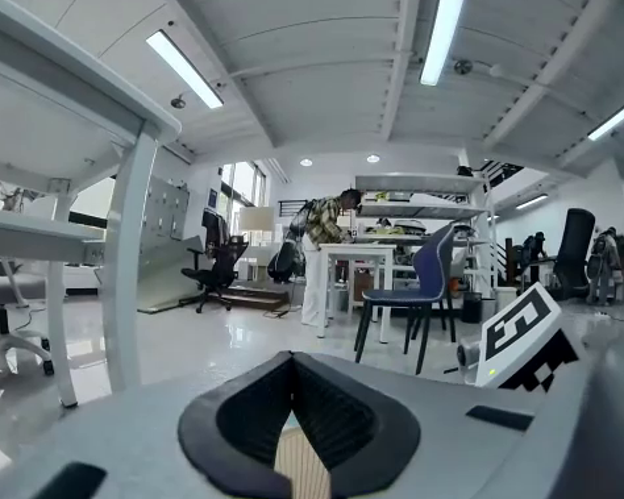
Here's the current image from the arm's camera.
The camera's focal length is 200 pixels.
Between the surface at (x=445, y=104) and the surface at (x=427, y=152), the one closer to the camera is the surface at (x=445, y=104).
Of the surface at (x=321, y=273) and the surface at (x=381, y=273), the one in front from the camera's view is the surface at (x=321, y=273).
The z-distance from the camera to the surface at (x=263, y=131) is 2.8m.
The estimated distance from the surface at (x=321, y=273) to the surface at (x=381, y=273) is 1.2m.
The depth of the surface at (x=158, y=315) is 1.6m.
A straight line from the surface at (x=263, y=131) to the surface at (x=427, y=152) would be 2.8m long.
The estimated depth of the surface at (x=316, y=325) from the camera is 1.9m.
